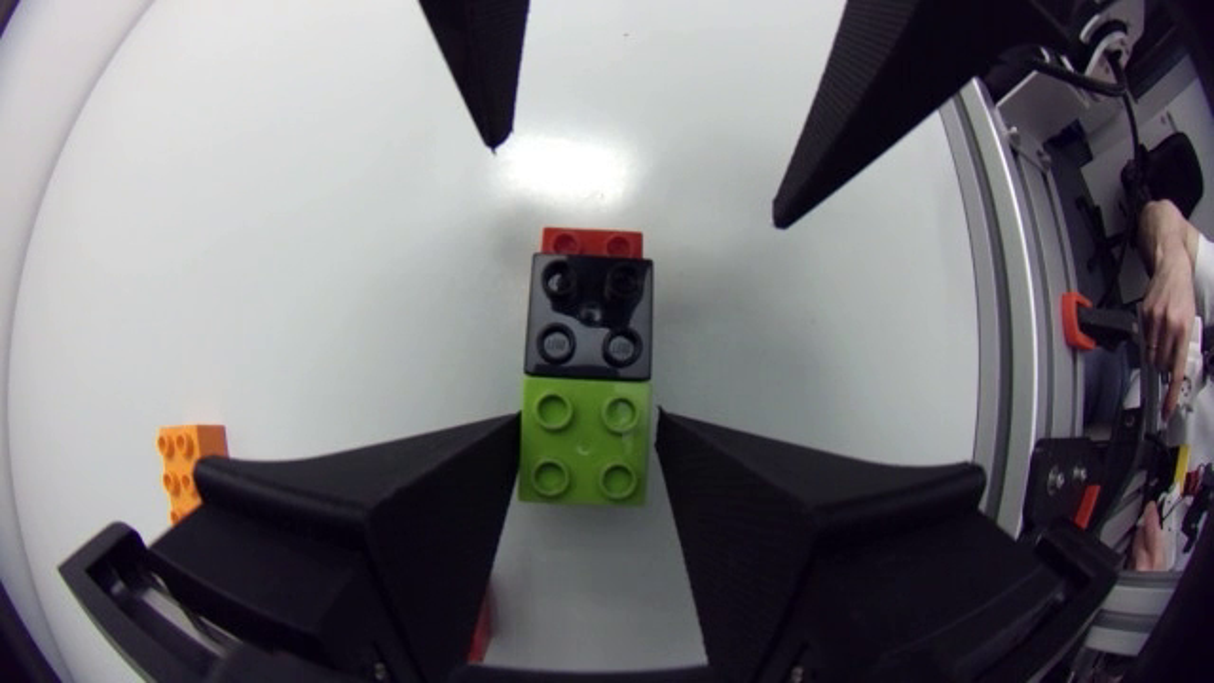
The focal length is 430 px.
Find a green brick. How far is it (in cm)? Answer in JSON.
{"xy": [587, 441], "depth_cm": 9.1}
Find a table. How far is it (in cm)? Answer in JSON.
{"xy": [285, 226], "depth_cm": 15.1}
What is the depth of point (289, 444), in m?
0.131
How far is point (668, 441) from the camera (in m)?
0.092
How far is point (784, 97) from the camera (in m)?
0.172
